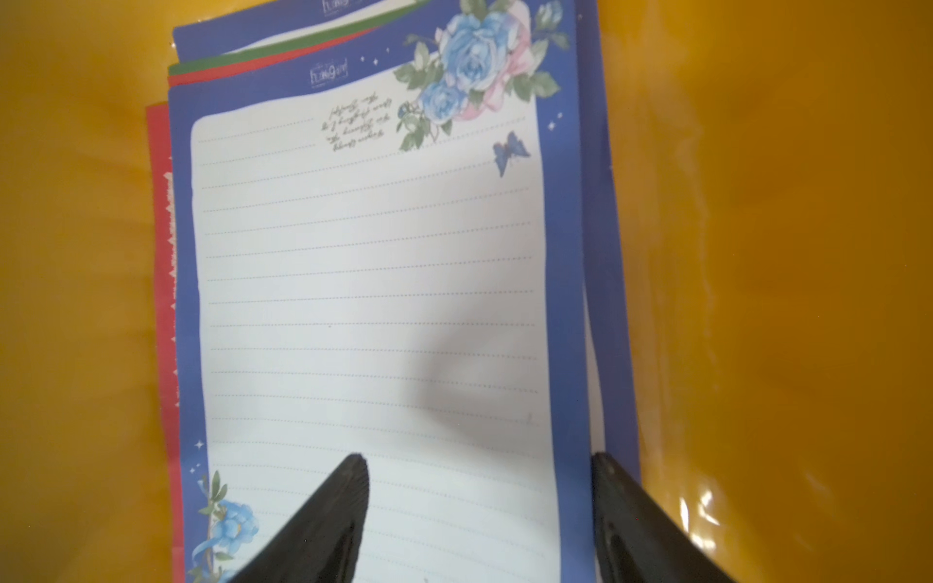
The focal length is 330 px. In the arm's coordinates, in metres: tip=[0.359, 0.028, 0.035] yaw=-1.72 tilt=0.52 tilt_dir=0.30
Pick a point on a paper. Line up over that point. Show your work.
Paper: at (373, 282)
Spot straight below the gripper: (481, 451)
Offset right in the picture ≈ -0.039 m
Offset up in the picture ≈ 0.053 m
Picture right, in the arm's axes = (cos(yaw), sin(yaw)) = (cos(-1.72), sin(-1.72)) = (-0.149, -0.989)
Picture up, in the arm's axes = (-sin(yaw), cos(yaw)) = (0.989, -0.149)
Move = offset right × picture right + offset up × picture up = -0.039 × (-0.149, -0.989) + 0.053 × (0.989, -0.149) = (0.058, 0.031) m
New position = tip + move = (0.359, 0.028) + (0.058, 0.031) = (0.417, 0.059) m
Length of the move = √(0.058² + 0.031²) = 0.066 m
Already lined up (within 0.02 m)? 0.066 ≥ 0.02, so no
